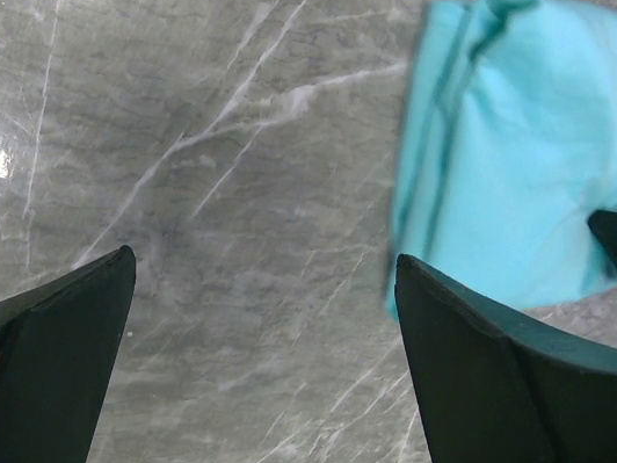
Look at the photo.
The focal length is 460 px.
Determine the left-right offset of the teal cloth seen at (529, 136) from the fingertips. Measure in millimetres. Return JSON. Use signs: + is right. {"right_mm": 144}
I need the approach-axis distance from the fingertips to the teal cloth. Measure in millimetres. Return JSON. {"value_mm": 113}
